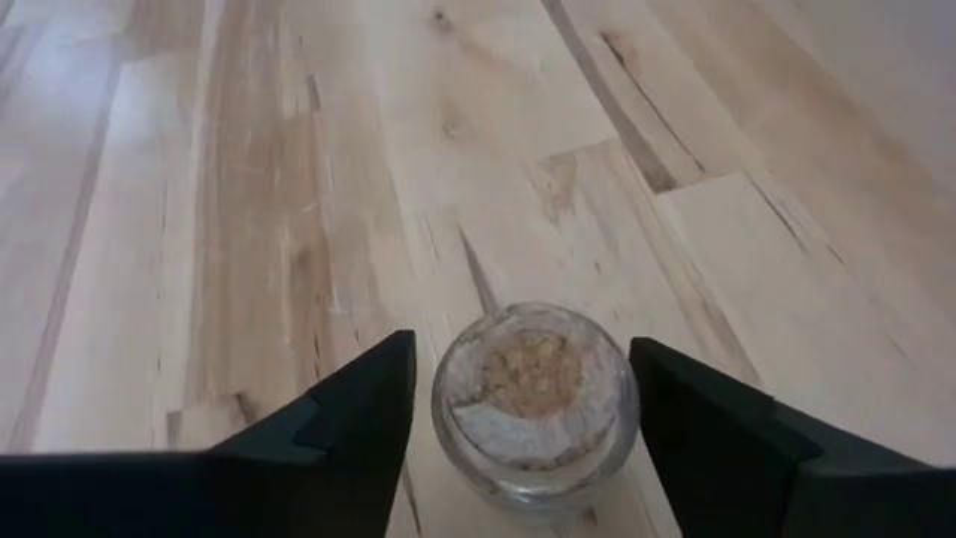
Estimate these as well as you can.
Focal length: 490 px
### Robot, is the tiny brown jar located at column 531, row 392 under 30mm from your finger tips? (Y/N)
Y.

